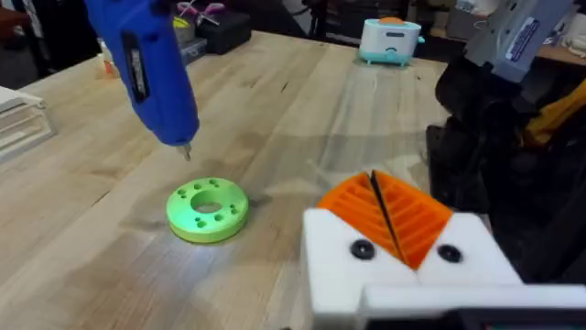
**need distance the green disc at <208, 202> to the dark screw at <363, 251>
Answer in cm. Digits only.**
29.4

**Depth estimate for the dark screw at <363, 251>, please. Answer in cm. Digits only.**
12.0

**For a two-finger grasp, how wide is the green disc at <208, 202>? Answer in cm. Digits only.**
8.4

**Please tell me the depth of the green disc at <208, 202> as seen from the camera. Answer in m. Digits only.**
0.387

